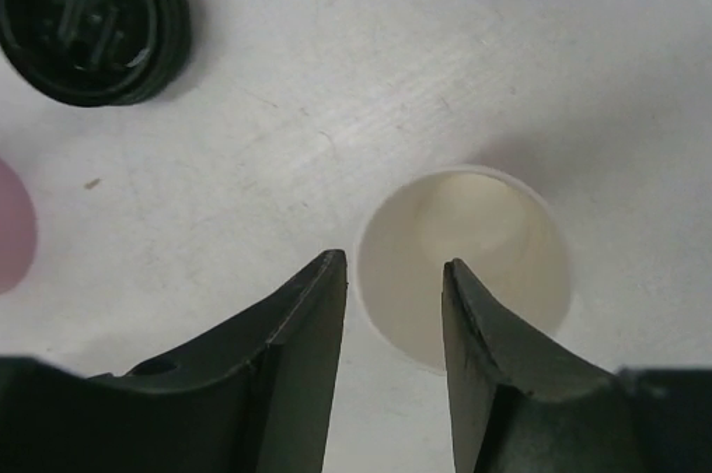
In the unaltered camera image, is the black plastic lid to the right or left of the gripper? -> left
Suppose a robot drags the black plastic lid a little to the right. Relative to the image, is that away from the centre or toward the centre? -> toward the centre
